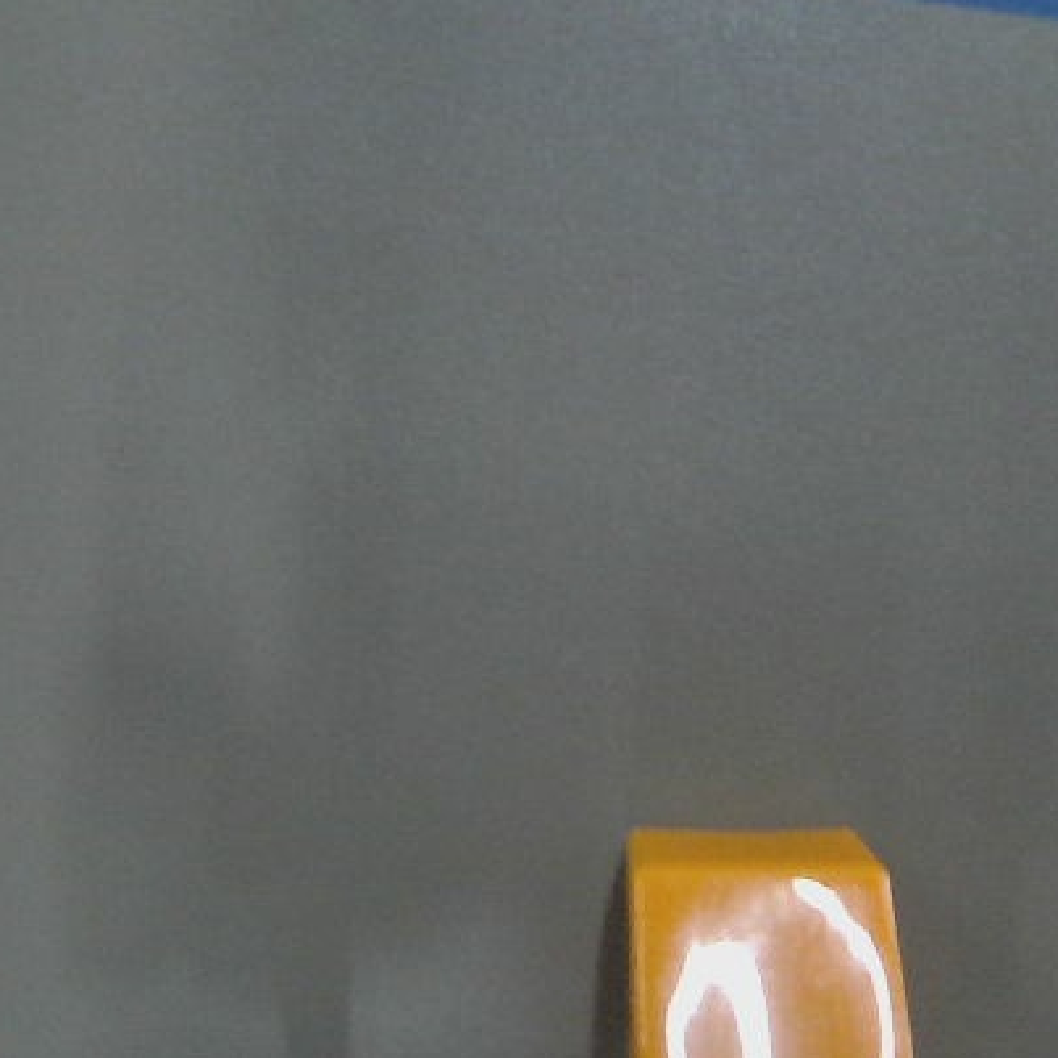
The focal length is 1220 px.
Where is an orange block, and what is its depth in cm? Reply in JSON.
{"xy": [767, 985], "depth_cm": 14.0}
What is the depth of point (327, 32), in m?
0.171
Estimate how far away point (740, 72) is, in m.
0.170
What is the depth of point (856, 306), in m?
0.169
